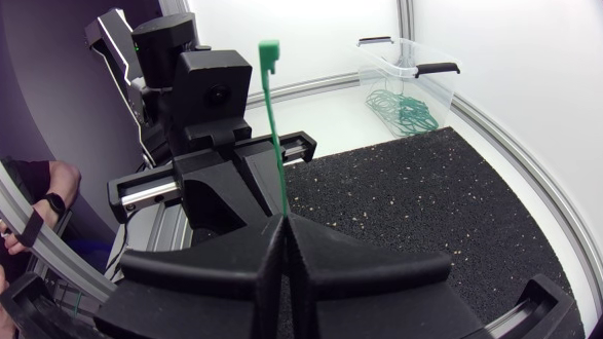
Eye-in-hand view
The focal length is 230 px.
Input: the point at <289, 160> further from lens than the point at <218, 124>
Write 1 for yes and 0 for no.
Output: 1
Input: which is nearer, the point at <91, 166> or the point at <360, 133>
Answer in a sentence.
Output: Comparing the point at <91, 166> and the point at <360, 133>, the smaller distance from the camera belongs to the point at <360, 133>.
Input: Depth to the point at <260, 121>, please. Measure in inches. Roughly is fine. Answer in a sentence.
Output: The range from the camera to the point at <260, 121> is 26 inches.
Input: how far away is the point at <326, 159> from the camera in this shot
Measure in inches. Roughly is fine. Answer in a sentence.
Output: Measured from the camera, the point at <326, 159> is 18 inches away.
